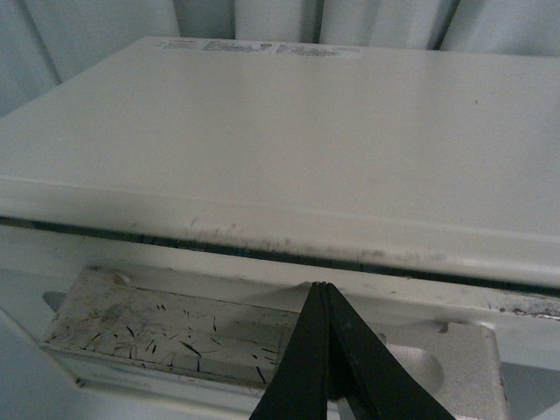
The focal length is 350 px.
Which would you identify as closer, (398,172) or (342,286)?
(342,286)

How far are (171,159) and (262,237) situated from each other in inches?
2.02

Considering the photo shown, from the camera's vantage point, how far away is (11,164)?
0.122m

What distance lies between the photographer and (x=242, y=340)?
3.84 inches

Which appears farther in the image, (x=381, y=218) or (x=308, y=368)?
(x=381, y=218)

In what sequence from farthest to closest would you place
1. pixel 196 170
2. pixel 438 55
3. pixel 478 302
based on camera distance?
pixel 438 55, pixel 196 170, pixel 478 302

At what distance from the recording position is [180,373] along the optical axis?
0.297 ft

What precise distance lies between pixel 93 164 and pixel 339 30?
0.185 metres

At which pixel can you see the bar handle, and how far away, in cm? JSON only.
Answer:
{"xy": [166, 337], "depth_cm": 9.8}

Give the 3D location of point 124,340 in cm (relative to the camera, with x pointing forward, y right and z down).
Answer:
(9.7, -4.3, 3.5)

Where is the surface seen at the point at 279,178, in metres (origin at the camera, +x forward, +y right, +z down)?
(0.121, 0.000, -0.012)

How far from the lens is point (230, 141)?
0.139 meters

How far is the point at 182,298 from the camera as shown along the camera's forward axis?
10.7 centimetres

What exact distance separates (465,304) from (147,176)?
106mm

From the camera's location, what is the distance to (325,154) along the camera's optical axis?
13.4cm

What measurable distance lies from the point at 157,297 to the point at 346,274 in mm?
58

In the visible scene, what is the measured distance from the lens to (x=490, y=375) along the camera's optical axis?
9.0 cm

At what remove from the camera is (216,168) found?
124 millimetres
